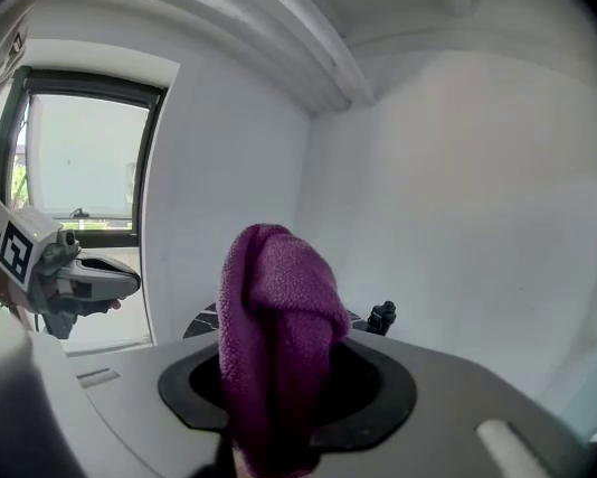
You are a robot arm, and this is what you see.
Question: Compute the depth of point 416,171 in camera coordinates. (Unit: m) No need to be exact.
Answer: Estimated at 0.84 metres.

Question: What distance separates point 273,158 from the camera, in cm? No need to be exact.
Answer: Looks like 108 centimetres.

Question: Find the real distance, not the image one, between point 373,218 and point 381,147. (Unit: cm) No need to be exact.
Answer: approx 47 centimetres

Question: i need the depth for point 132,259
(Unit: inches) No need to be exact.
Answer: The depth is 29 inches.

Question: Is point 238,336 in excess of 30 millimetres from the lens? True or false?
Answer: true

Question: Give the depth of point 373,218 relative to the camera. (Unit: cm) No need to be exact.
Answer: It's 101 centimetres away.

